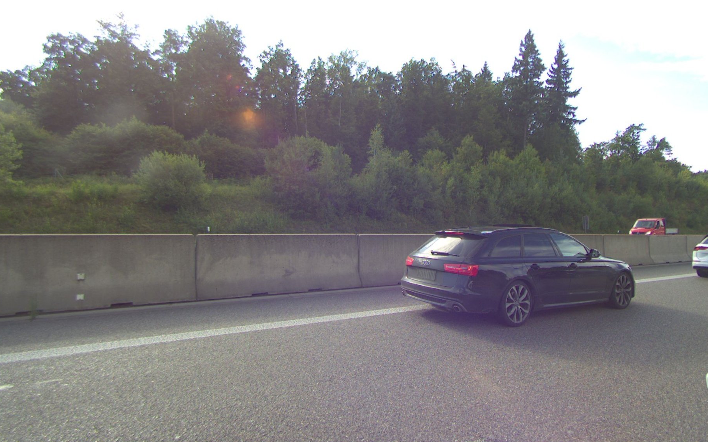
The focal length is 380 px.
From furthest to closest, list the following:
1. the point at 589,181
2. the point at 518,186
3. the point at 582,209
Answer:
1. the point at 589,181
2. the point at 582,209
3. the point at 518,186

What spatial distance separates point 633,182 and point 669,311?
89.9 meters

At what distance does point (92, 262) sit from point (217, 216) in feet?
71.8

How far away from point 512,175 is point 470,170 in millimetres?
12655

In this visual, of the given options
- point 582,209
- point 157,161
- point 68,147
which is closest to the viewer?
point 157,161

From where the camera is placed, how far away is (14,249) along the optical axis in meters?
5.79

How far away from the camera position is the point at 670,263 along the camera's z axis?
1466 centimetres

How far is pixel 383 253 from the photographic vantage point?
9225 mm

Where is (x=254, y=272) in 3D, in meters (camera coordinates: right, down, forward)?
(-1.98, 0.98, 7.60)

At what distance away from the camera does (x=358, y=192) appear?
35050 millimetres

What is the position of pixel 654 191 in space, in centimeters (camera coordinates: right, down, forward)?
(6182, -589, 7881)

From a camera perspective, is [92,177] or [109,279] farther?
[92,177]

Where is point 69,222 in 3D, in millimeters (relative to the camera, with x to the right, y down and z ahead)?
(-17295, 80, 23303)

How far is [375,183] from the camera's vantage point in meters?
35.2

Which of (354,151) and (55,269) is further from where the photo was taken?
(354,151)

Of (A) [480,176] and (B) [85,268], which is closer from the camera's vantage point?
(B) [85,268]

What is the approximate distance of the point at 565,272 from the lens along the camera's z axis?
6293mm

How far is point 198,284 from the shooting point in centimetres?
708

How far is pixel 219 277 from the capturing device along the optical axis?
7.26 metres

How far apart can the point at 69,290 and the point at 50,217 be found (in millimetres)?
21567

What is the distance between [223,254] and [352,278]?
2.85 m

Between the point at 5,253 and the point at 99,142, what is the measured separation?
3350 centimetres

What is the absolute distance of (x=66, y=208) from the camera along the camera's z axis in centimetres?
2416
